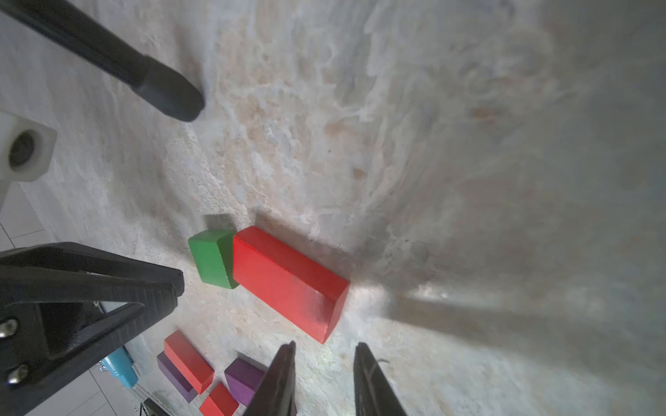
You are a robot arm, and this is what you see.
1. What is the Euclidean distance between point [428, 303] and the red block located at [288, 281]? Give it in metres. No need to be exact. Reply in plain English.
Roughly 0.06 metres in a straight line.
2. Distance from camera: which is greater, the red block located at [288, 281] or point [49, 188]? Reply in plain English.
It would be point [49, 188].
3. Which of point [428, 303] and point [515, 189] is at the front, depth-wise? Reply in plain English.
Point [515, 189] is closer.
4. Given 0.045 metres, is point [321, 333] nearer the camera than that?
no
